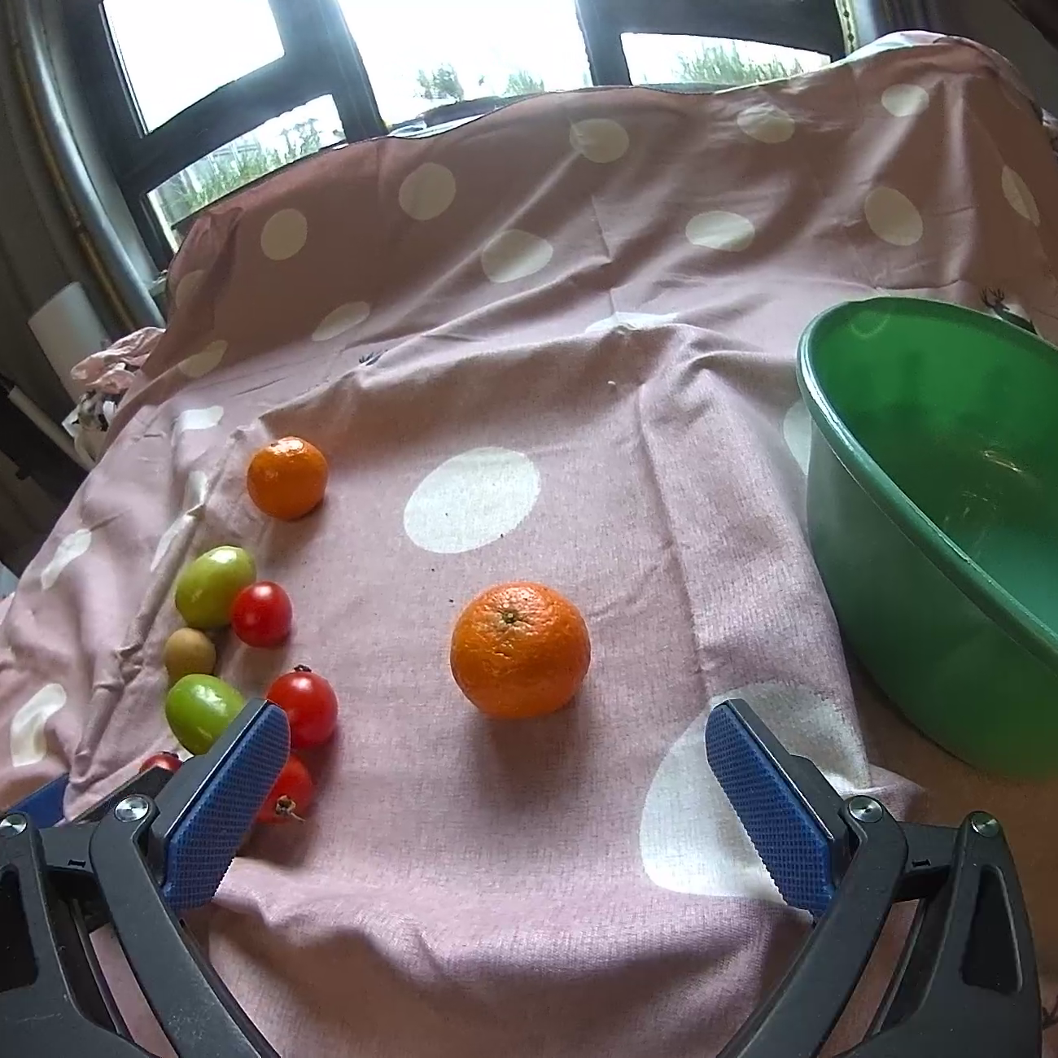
the large orange at pixel (522, 648) width, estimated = 41 millimetres
the pink spotted cloth at pixel (531, 325) → the large orange at pixel (522, 648) length = 286 millimetres
